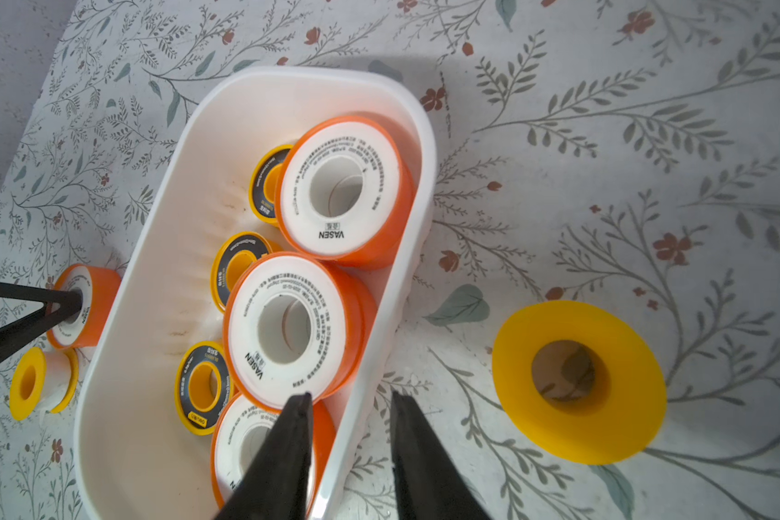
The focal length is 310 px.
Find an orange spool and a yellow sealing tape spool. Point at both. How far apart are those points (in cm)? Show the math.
Orange spool: pixel (345, 168), depth: about 16.5 cm
Yellow sealing tape spool: pixel (596, 429), depth: about 11.9 cm
Gap across the image: about 14.3 cm
Depth gap = 16.5 - 11.9 = 4.6 cm
Distance = sqrt(gap across the image^2 + depth gap^2) = sqrt(14.3^2 + 4.6^2) = 15.0 cm
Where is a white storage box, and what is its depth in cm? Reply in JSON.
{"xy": [141, 461], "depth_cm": 18.7}
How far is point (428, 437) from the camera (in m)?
0.07
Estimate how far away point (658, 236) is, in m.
0.14
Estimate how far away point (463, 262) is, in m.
0.17
